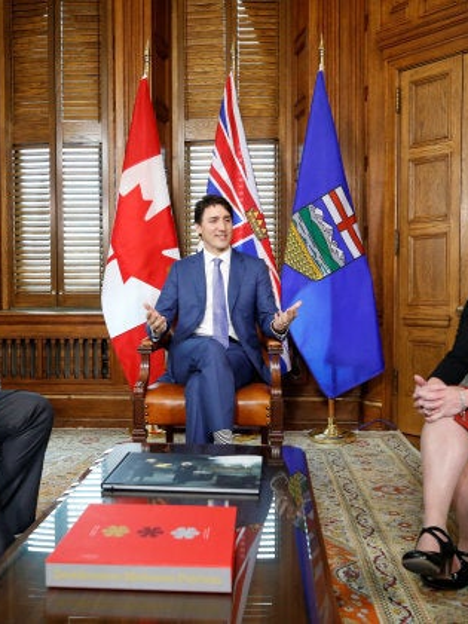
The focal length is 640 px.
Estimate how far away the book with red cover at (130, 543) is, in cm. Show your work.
Edges: (47, 556), (234, 562)
Actual size ≈ 30.7 cm
Apparent size = √((234 - 47)² + (562 - 556)²) = 187 px
Distance = focal length · actual size / apparent size = 640 · 30.7 / 187 = 105.1 cm
